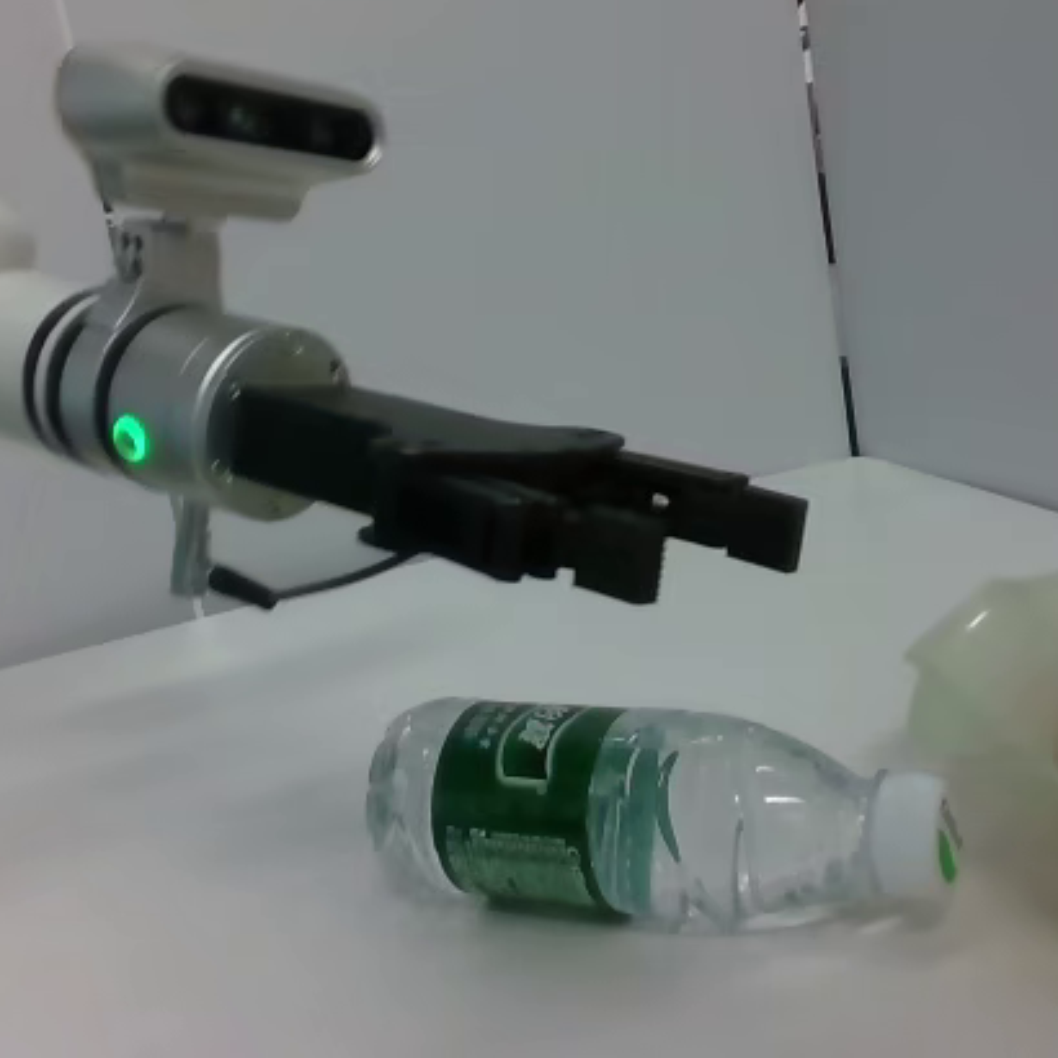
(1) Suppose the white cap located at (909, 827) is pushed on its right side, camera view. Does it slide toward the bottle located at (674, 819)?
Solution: Yes
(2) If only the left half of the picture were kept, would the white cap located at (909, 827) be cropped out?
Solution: Yes
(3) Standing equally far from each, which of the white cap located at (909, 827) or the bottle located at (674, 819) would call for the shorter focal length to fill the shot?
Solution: The bottle
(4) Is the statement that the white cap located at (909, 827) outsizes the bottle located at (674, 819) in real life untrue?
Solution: Yes
